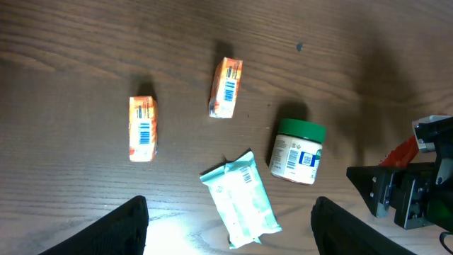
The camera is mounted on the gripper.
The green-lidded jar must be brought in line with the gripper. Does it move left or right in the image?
left
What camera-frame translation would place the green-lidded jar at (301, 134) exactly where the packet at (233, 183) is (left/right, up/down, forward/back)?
90 mm to the left, 69 mm down, 17 mm forward
